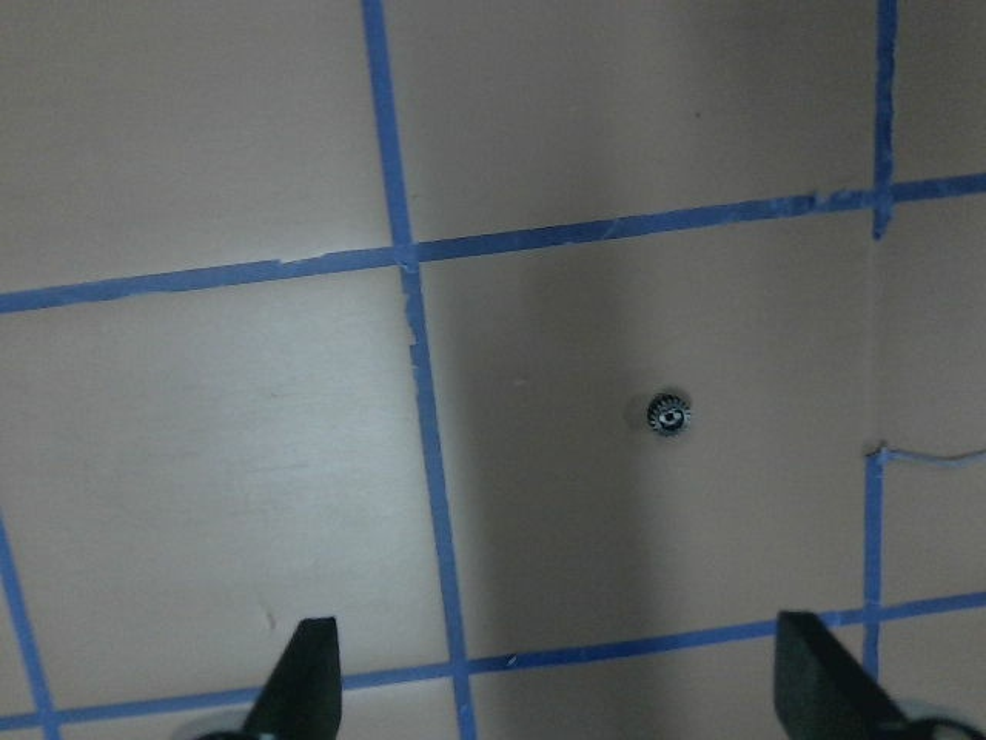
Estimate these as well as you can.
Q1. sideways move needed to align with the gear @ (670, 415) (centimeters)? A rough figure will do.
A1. right by 8 centimeters

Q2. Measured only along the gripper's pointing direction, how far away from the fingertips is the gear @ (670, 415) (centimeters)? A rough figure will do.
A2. 23 centimeters

